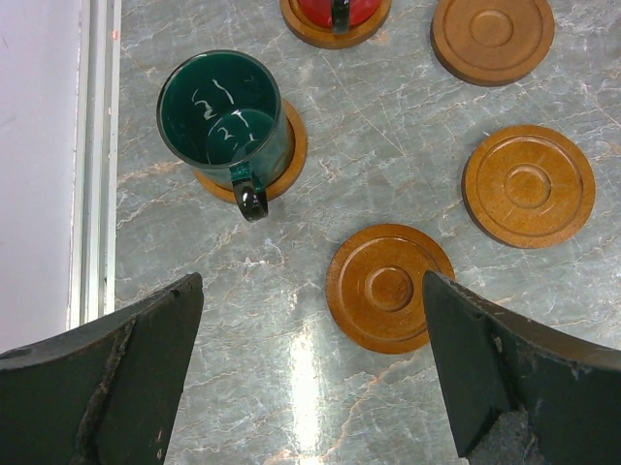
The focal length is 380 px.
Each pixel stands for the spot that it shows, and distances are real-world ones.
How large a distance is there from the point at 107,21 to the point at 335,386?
435mm

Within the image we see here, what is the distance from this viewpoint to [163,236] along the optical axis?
0.351m

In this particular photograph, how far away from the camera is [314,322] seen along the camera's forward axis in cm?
33.1

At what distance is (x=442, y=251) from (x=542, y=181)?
0.357ft

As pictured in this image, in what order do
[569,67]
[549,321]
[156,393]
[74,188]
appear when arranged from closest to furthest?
1. [156,393]
2. [549,321]
3. [569,67]
4. [74,188]

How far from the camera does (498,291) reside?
325 mm

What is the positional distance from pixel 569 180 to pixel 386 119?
0.167 metres

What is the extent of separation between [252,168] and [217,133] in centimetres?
9.1

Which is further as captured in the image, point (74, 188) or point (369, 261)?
point (74, 188)

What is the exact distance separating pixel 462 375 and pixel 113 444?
9.1 centimetres

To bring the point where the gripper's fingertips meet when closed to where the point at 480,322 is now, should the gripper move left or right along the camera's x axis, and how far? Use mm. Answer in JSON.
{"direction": "right", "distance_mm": 44}

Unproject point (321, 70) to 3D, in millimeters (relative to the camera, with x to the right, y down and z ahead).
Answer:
(5, -157, 364)

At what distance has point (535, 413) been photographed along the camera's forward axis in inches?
2.85

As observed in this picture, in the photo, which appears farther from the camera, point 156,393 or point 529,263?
point 529,263

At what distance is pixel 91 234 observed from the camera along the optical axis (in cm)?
38.0

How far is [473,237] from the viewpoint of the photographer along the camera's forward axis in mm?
333

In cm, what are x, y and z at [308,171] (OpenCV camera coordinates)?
(-0.8, -5.7, 35.1)

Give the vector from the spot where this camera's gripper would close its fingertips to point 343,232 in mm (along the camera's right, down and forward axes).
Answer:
(26, -21, 191)

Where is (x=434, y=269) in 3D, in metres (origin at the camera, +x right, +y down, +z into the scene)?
(0.100, 0.031, 0.323)

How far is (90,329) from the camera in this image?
9.0cm

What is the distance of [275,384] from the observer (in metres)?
0.326

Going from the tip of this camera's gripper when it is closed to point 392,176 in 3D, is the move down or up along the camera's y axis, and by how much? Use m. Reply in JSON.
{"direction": "up", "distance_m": 0.071}

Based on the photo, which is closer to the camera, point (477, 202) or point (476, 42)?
point (477, 202)

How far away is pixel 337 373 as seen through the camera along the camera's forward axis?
0.324 meters

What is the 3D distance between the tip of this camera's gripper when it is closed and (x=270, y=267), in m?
0.196

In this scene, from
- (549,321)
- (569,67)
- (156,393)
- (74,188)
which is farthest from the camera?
(74,188)

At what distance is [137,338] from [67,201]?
38.0cm
